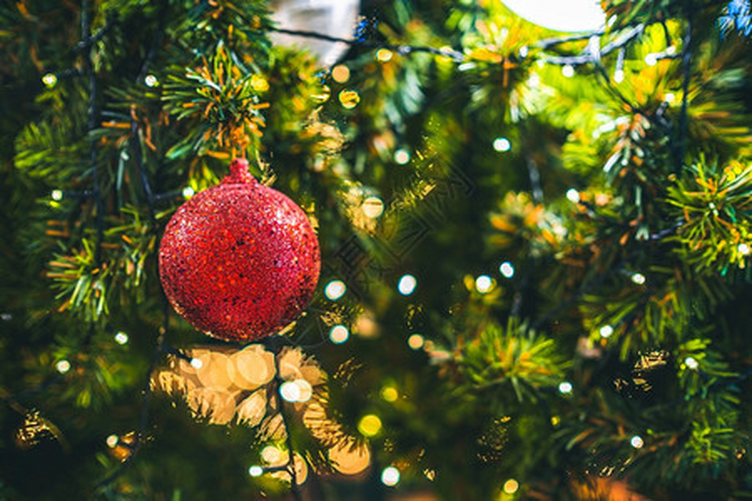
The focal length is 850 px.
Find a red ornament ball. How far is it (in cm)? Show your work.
Position in the image: (239, 259)
Edges: (238, 339), (241, 159)
Apparent size = √((241 − 238)² + (339 − 159)²) = 180 px
True size ≈ 9.0 cm
Depth = focal length × true size / apparent size = 850 × 9.0 / 180 = 42.5 cm
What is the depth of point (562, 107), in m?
0.580
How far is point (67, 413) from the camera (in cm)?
57.2
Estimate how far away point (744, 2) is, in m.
0.517
